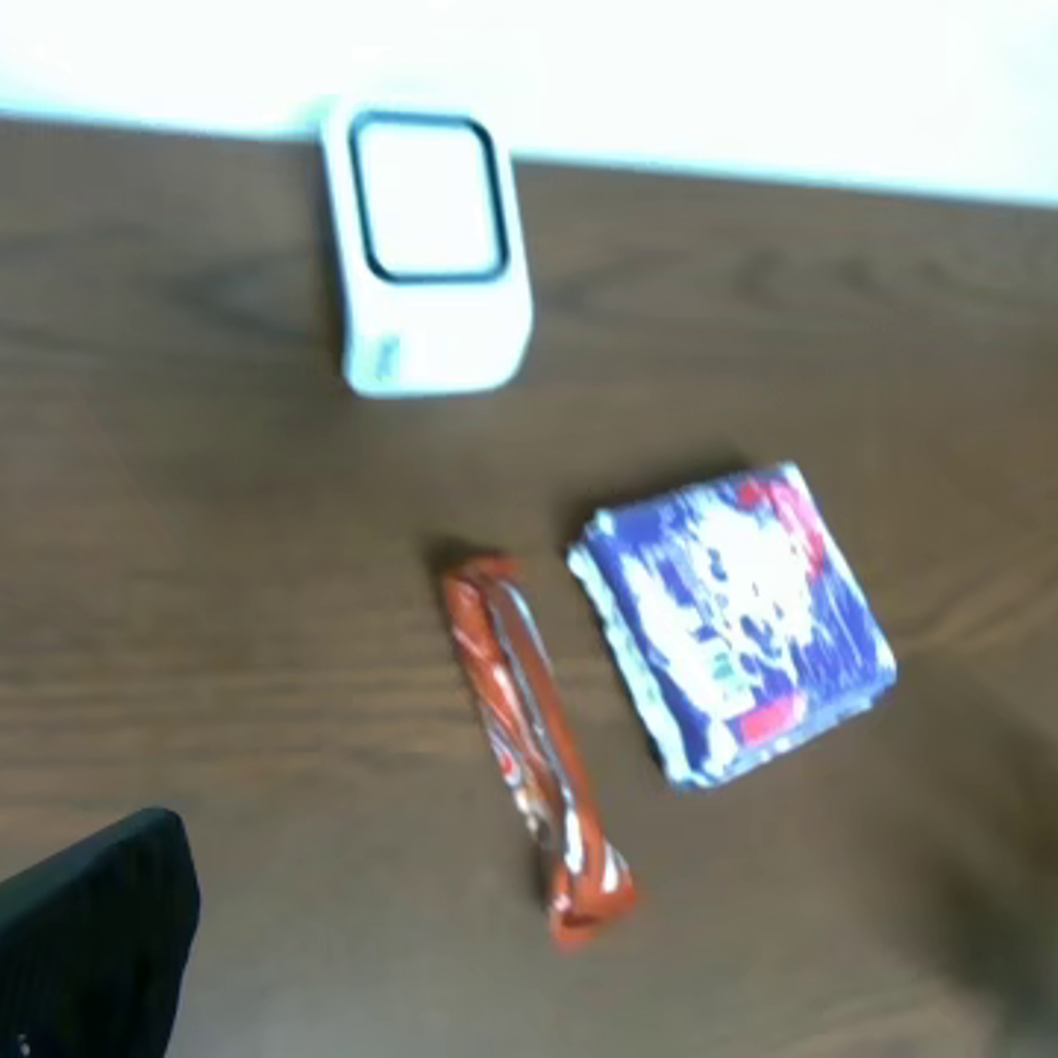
Poking the purple pack so it moves away from the image's vertical centre line: left or right side?
left
Starting your eye at the orange snack packet at <495, 630> in the image and moving it to the purple pack, does your gaze move right or left?
right
